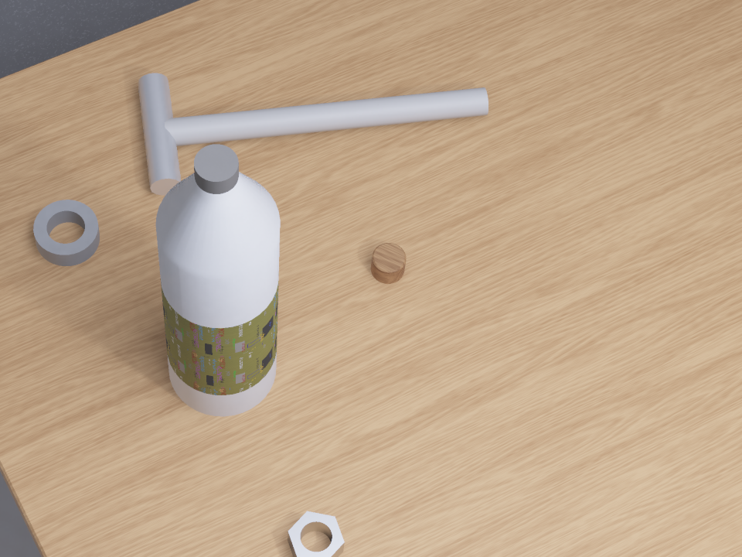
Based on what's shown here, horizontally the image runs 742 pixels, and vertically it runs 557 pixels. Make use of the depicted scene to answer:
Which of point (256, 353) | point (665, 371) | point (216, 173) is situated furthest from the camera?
point (665, 371)

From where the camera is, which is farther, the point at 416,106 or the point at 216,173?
the point at 416,106

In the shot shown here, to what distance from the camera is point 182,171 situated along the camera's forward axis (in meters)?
1.584

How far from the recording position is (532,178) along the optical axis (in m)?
1.601

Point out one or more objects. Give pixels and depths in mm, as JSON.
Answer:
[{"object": "cylinder", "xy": [388, 263], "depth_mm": 1526}]

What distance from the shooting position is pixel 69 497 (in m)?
1.432

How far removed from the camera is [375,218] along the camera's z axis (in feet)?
5.158

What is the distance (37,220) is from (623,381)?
0.507 metres

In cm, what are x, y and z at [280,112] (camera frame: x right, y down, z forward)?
(-7.9, -14.5, 158.9)

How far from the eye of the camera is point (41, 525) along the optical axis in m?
1.419

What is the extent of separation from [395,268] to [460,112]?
17.3cm

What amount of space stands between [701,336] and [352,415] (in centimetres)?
30.5

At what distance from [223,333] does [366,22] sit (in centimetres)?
44.0

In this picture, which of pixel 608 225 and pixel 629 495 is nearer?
pixel 629 495

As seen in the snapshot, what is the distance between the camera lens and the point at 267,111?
1589mm

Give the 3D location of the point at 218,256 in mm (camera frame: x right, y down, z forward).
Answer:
(-106, -15, 1261)

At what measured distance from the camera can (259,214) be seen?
1.267 metres

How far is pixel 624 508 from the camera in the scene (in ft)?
4.772
